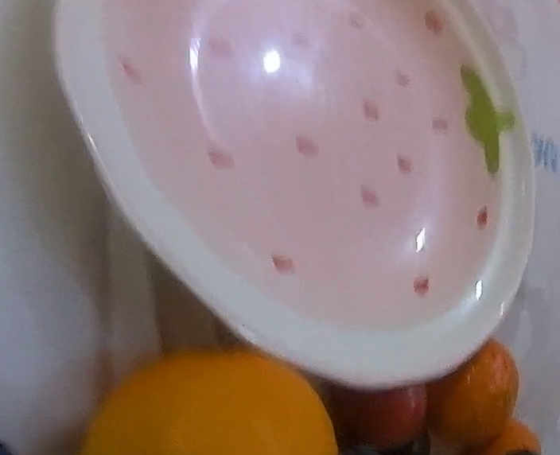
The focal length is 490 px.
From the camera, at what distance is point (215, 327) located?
13.0 centimetres

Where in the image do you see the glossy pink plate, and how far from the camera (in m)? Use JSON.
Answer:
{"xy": [503, 255], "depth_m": 0.184}

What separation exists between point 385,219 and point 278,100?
0.057 metres

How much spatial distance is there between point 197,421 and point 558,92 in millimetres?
280

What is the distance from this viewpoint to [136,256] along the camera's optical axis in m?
0.123

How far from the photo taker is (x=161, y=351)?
0.123m

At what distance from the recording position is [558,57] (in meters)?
0.266

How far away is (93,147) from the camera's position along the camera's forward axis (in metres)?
0.099

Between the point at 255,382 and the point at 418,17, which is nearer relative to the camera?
the point at 255,382

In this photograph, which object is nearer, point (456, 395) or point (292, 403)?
point (292, 403)

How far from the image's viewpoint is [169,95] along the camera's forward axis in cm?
13.9

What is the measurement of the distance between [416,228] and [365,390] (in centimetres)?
7.1

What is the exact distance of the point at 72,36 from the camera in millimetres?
107

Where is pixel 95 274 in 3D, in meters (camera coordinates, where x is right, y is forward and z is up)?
(-0.046, 0.116, -0.011)

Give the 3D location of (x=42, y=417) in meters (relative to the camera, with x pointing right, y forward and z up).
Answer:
(-0.056, 0.101, -0.045)

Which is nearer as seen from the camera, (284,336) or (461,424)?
(284,336)

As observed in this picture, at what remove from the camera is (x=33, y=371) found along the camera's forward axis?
0.333 ft

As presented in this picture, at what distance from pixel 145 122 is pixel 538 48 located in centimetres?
24.8
